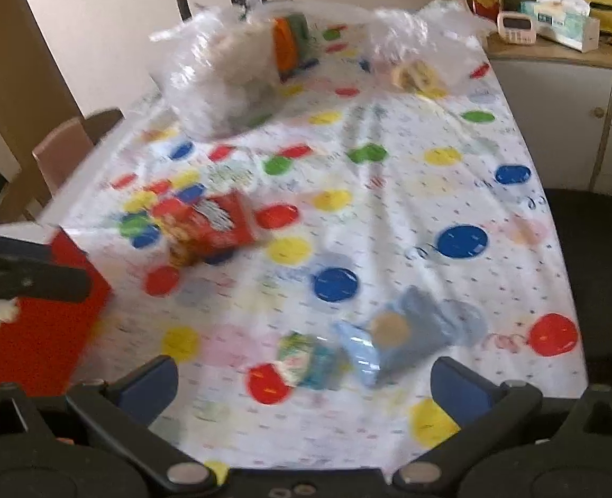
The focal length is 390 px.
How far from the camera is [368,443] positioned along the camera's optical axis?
0.25 metres

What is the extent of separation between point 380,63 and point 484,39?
0.21 m

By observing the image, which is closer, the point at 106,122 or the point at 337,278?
the point at 337,278

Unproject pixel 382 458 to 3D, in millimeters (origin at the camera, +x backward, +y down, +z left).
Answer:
(-240, 142, -52)

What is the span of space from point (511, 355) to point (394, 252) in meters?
0.14

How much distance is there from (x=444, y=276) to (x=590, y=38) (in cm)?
66.1

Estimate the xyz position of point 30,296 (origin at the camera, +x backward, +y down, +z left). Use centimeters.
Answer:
(-15.5, 2.1, 13.2)

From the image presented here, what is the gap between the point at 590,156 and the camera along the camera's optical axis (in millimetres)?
686

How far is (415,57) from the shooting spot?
1.684 ft

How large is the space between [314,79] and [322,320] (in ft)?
1.63

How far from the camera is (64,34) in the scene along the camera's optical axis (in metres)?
0.97

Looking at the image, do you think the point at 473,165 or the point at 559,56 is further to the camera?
the point at 559,56

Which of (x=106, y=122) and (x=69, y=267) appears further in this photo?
(x=106, y=122)

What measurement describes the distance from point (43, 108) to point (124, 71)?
4.788ft

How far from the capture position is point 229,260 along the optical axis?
407 millimetres

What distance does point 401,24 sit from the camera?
48.3 cm

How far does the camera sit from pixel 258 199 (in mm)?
465

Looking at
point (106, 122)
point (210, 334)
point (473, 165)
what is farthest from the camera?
point (106, 122)

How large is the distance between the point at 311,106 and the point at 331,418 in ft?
1.58

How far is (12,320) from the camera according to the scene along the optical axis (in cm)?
28.8

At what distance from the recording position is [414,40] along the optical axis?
1.594 feet

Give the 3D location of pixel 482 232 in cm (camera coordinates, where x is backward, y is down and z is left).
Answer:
(-35.5, -1.7, -17.0)

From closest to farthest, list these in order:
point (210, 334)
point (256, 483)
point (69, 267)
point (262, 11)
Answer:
point (256, 483)
point (69, 267)
point (210, 334)
point (262, 11)
